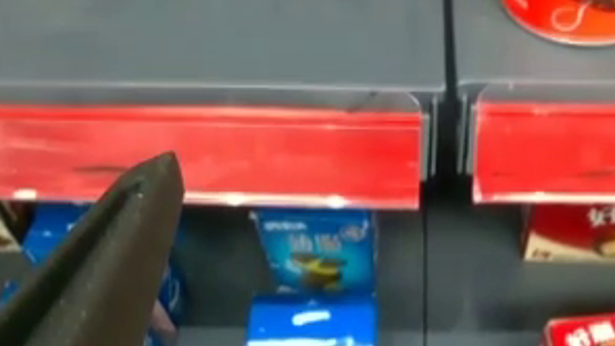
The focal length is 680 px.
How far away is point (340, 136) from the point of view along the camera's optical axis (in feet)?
0.841

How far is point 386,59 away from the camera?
264 mm

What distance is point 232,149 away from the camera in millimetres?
267

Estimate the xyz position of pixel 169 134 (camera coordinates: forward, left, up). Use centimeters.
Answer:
(26.9, 5.1, 1.4)

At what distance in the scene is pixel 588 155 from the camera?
243mm

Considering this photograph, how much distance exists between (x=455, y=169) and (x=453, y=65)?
0.041 meters

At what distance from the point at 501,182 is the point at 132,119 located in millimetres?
142

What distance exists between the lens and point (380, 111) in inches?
9.94

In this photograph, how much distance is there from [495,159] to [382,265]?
40.7cm

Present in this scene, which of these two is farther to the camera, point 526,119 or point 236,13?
point 236,13

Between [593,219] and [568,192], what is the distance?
0.358 metres

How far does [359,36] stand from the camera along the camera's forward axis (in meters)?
0.274

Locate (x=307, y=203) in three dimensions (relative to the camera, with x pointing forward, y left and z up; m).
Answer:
(0.271, -0.001, -0.012)

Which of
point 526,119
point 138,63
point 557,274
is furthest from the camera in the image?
point 557,274

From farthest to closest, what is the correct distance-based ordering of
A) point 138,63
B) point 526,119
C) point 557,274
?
point 557,274 → point 138,63 → point 526,119

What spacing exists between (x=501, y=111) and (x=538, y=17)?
4.3 centimetres

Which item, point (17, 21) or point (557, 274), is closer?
point (17, 21)

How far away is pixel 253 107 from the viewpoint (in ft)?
0.858

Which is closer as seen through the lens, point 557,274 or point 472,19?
point 472,19

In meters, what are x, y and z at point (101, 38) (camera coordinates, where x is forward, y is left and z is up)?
(0.293, 0.082, 0.055)

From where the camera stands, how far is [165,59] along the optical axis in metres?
0.280

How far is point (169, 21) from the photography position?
29.4 cm

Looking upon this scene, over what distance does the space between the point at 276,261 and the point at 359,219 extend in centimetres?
9.6
